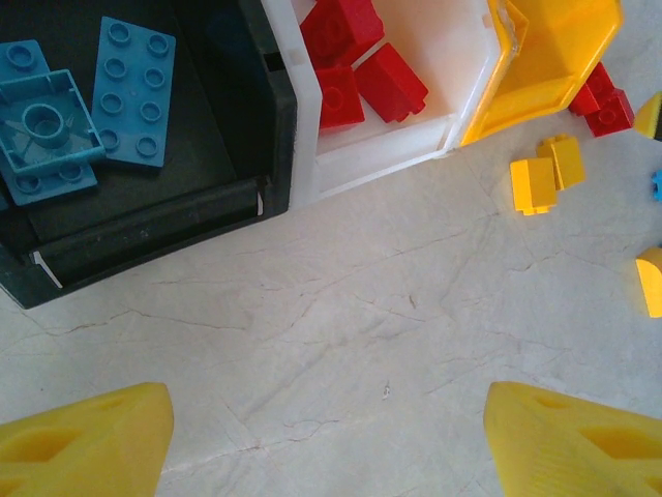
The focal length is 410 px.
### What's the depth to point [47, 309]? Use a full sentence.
Relative to the camera, point [47, 309] sits at a depth of 18.6 cm.

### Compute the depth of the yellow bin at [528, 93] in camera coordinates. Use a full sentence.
Measured from the camera, the yellow bin at [528, 93] is 26.6 cm away.

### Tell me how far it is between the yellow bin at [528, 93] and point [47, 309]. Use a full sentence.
The vector from the yellow bin at [528, 93] to point [47, 309] has a length of 30.4 cm.

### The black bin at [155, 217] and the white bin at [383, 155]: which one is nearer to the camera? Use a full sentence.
Comparing how far the black bin at [155, 217] and the white bin at [383, 155] are from the camera, the nearer is the black bin.

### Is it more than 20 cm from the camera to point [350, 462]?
Yes.

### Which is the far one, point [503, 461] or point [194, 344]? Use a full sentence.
Of point [503, 461] and point [194, 344], the one sitting further away is point [194, 344].

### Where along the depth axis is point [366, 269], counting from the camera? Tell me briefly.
Point [366, 269] sits 26.1 cm from the camera.

